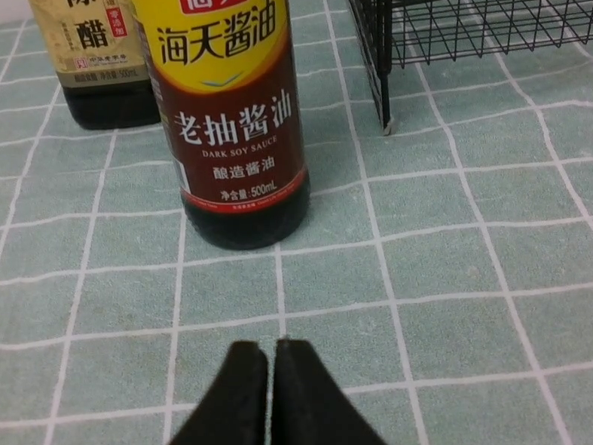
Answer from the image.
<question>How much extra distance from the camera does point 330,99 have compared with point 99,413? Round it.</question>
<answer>0.15 m</answer>
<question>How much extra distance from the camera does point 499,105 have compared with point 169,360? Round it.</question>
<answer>0.11 m</answer>
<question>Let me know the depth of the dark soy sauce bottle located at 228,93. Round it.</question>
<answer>0.27 m</answer>
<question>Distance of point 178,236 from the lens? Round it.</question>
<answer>0.34 m</answer>
